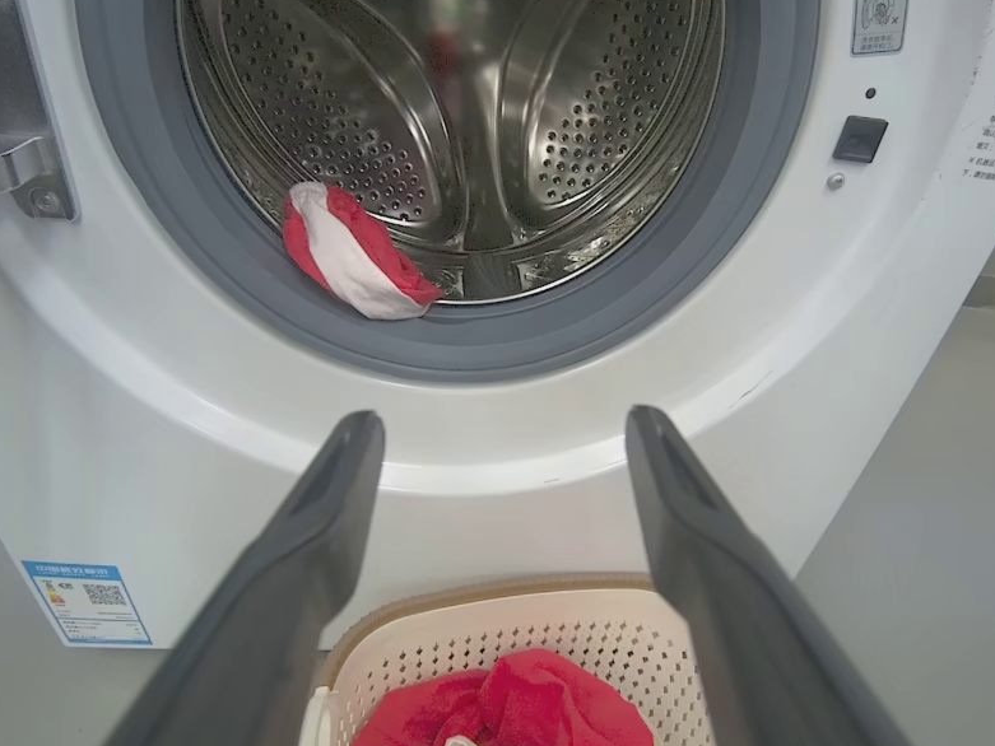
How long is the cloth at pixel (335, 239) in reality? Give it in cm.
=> 11.1 cm
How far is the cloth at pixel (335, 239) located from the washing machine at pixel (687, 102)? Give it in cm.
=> 21.5 cm
